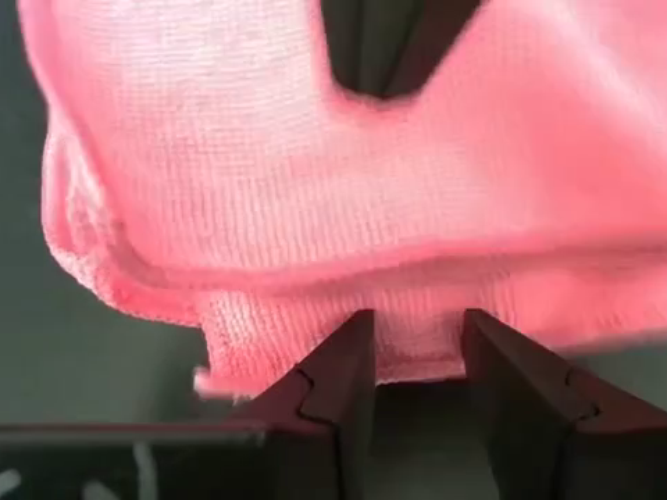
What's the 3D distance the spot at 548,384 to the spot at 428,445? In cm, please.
approx. 6.0cm
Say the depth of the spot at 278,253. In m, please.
approx. 0.110m
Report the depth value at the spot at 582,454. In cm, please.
approx. 5.3cm
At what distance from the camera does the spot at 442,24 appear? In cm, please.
approx. 6.1cm
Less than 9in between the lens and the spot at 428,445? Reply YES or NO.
YES
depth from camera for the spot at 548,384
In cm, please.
approx. 6.5cm
